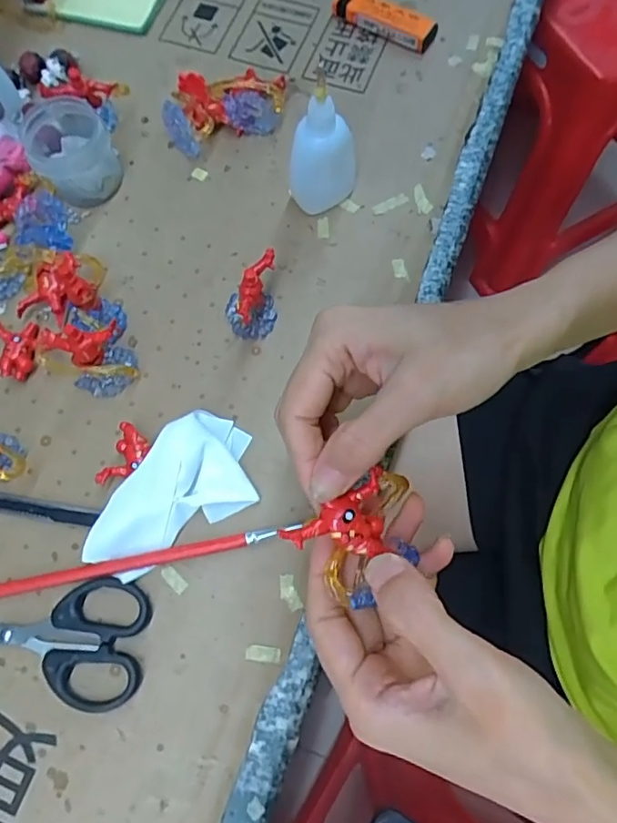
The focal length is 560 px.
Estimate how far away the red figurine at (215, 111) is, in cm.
39.7
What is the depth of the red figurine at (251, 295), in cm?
34.1
